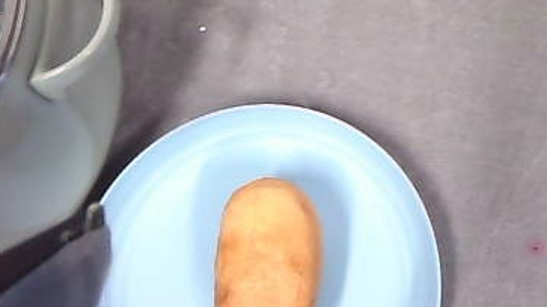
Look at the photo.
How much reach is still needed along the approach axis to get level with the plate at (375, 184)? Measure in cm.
About 23.5 centimeters.

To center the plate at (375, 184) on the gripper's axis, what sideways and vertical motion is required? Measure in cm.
2.1 centimeters to the right and 12.1 centimeters down.

